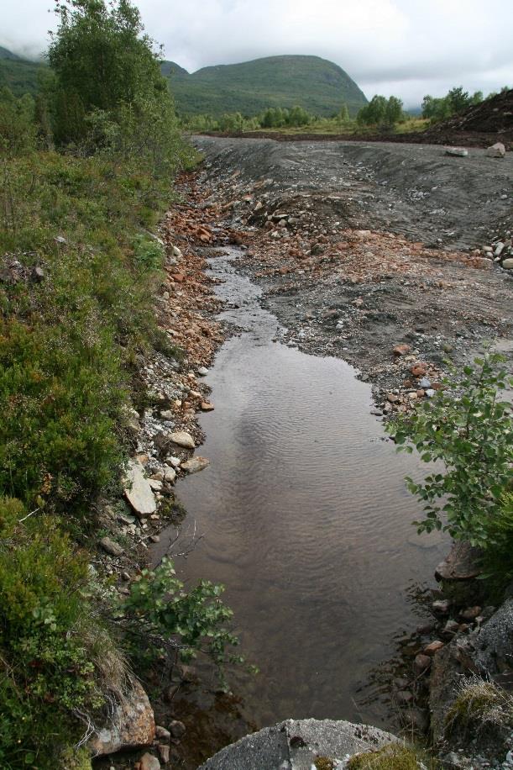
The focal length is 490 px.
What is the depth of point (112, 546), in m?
5.484
